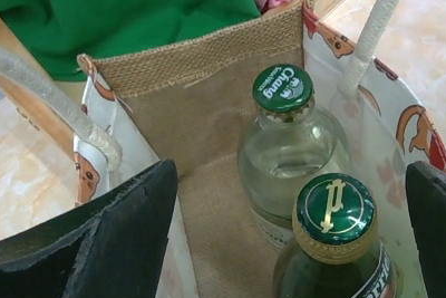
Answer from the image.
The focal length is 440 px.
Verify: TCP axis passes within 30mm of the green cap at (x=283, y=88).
Yep
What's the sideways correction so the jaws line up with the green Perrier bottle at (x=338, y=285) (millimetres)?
Right by 18mm
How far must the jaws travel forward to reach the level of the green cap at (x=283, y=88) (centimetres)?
5.0cm
